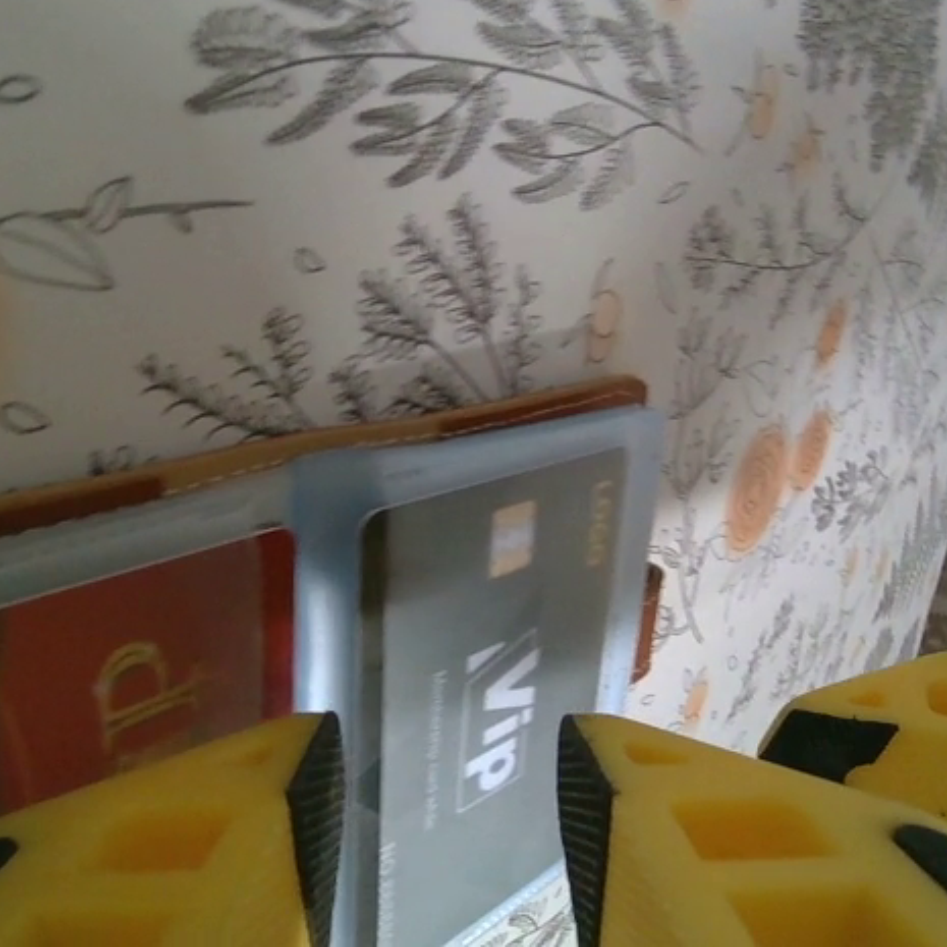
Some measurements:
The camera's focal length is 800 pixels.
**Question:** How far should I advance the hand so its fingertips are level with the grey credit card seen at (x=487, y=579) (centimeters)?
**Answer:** Approximately 2.8 cm

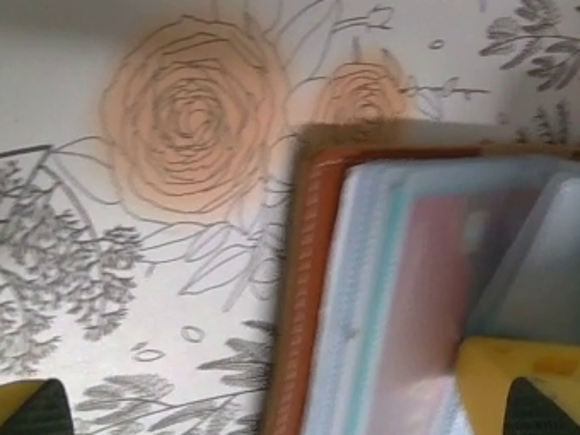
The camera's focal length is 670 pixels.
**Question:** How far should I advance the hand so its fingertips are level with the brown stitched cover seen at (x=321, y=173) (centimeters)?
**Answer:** Approximately 5.9 cm

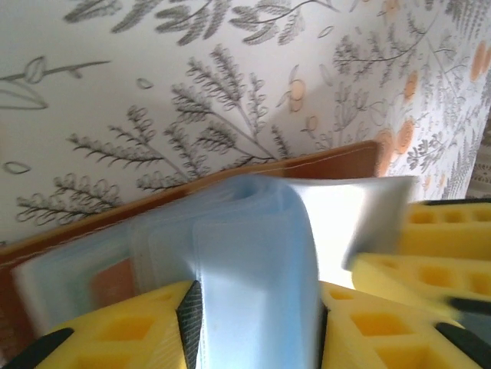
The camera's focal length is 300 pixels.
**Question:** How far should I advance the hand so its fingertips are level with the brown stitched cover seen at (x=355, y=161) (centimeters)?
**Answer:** Approximately 8.9 cm

